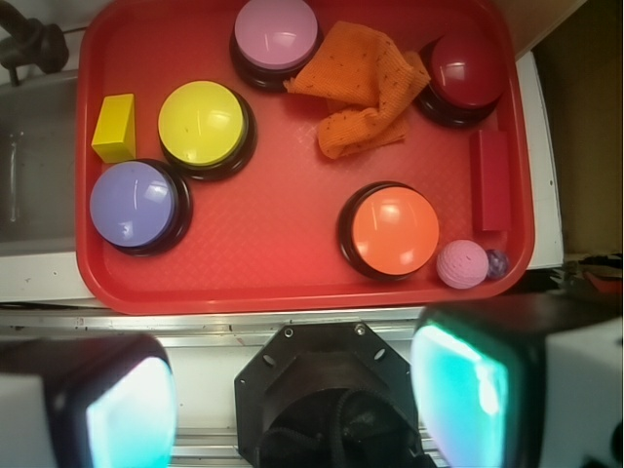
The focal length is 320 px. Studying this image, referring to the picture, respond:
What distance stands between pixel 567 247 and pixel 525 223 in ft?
0.241

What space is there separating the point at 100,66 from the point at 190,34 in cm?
9.6

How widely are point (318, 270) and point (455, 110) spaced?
0.190 metres

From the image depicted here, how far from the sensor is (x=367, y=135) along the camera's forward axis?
26.8 cm

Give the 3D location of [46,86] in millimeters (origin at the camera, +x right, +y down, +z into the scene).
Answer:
(-270, -165, 320)

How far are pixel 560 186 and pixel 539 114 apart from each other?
0.079 metres

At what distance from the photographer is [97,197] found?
0.268 m

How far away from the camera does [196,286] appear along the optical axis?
0.975 feet

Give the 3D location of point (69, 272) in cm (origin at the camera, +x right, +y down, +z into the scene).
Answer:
(-22.6, 3.4, 30.9)

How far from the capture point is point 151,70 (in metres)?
0.308

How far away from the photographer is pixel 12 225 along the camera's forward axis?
1.030 feet

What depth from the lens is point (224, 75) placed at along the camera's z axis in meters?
0.308

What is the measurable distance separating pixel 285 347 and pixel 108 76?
0.315m

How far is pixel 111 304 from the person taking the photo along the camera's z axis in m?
0.284

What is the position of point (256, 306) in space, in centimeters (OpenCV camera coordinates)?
(-3.5, 6.1, 28.7)

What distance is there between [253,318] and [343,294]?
8.5 centimetres

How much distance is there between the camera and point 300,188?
30.1 cm

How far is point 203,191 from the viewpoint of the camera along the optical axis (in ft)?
0.988
